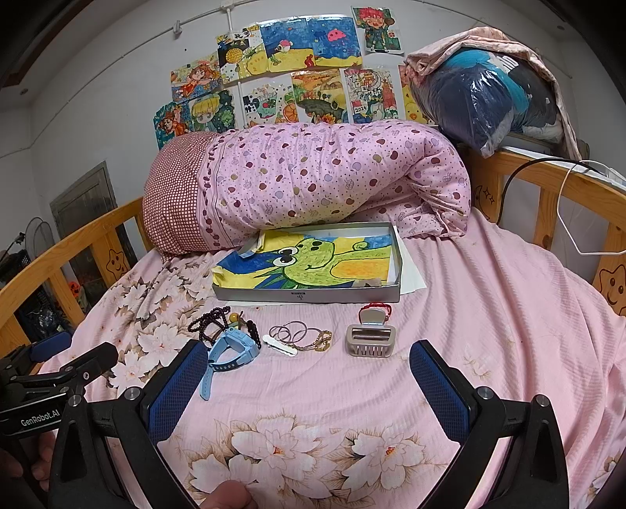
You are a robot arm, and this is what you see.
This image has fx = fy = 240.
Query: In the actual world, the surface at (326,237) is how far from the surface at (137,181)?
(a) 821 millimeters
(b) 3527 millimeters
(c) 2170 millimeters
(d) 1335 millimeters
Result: d
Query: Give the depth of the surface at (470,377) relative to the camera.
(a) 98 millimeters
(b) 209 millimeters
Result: b
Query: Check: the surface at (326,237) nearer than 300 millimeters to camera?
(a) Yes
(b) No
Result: b
